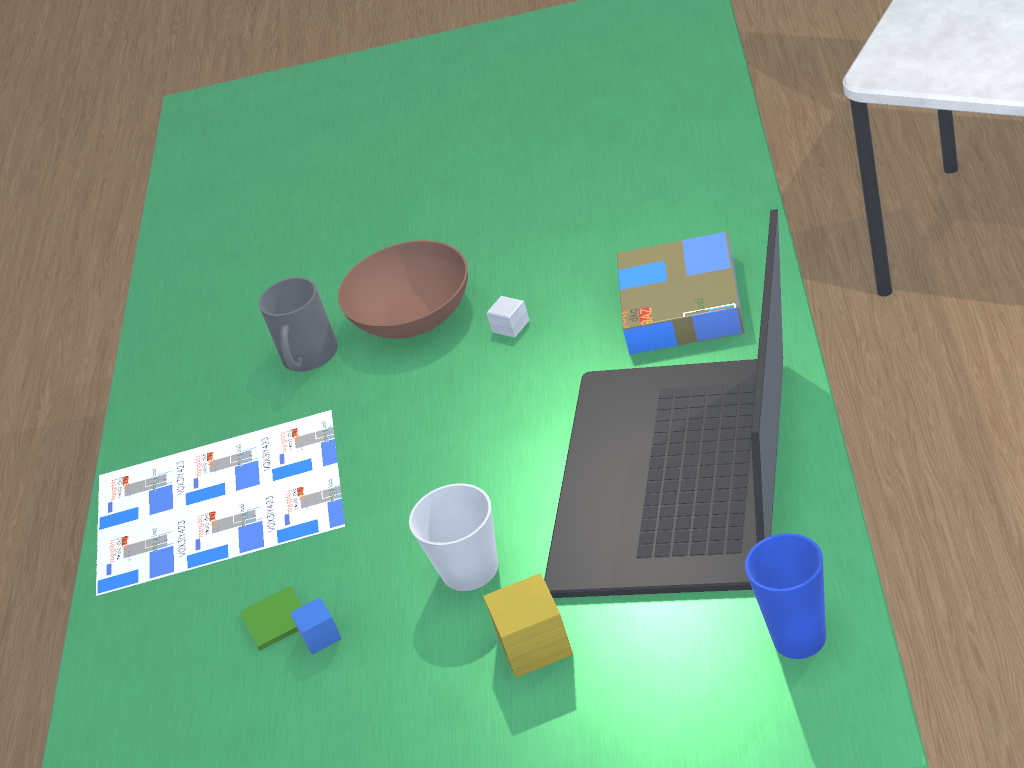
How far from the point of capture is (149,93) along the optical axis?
474.2cm

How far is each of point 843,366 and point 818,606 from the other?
63.45 inches

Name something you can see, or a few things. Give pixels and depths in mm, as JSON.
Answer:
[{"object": "mug", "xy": [298, 324], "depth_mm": 2371}, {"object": "cube", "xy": [507, 316], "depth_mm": 2350}]

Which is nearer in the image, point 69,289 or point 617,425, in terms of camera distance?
point 617,425

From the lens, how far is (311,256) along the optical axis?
2604 millimetres

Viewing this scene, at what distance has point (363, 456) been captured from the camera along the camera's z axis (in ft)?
7.450

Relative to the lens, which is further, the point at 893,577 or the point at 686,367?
the point at 893,577

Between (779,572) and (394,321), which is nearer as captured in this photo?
(779,572)

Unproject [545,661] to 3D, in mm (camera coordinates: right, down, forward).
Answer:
(34, 282, 1957)

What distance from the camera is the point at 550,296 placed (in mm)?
2416

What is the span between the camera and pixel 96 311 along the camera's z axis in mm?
4088

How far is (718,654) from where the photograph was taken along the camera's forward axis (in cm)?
192.0

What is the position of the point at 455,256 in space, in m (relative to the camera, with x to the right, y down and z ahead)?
(-0.072, -0.162, 2.448)

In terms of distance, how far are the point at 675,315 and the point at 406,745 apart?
0.633 m

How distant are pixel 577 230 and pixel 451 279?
18.3cm

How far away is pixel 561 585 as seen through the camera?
79.67 inches

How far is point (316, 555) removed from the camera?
7.096ft

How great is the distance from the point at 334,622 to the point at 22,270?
8.080 feet
